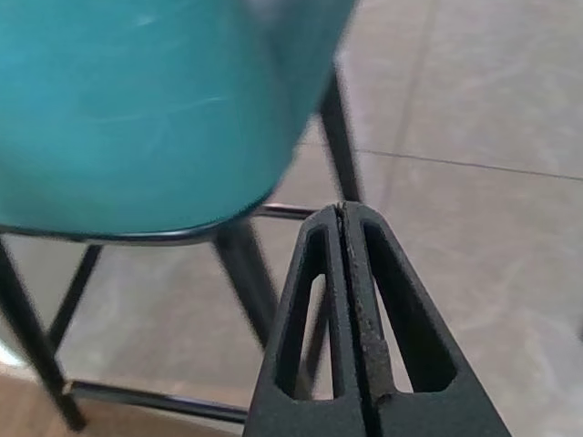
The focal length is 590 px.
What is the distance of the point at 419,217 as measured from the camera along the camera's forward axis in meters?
1.086

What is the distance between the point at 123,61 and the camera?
27.4 cm

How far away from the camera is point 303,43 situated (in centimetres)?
43.0

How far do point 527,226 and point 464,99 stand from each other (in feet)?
1.162

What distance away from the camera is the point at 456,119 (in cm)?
123.2

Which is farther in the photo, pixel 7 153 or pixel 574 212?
pixel 574 212

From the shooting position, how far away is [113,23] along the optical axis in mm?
256

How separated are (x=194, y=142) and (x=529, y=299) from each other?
78.2 centimetres

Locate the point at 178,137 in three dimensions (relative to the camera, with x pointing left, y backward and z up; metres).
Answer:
(0.062, -0.328, 0.044)

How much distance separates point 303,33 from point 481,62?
3.365 ft

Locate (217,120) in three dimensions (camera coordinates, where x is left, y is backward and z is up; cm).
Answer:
(4.1, -33.7, 5.5)

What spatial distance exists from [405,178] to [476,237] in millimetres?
186

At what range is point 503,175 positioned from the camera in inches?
44.31

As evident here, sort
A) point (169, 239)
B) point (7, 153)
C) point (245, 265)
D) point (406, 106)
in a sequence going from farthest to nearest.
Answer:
point (406, 106)
point (245, 265)
point (169, 239)
point (7, 153)

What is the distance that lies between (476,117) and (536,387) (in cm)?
59.2

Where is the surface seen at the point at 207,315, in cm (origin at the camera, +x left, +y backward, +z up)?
(14.2, -100.1, -16.8)

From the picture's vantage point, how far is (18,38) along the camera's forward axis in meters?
0.253

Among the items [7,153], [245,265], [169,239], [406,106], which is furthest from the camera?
[406,106]

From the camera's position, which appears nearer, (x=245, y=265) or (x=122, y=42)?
(x=122, y=42)

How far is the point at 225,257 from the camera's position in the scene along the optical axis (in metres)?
0.504

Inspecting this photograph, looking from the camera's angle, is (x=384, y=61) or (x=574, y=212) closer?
(x=574, y=212)

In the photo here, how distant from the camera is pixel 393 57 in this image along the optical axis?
1.384m

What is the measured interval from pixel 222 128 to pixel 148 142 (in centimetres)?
4.5
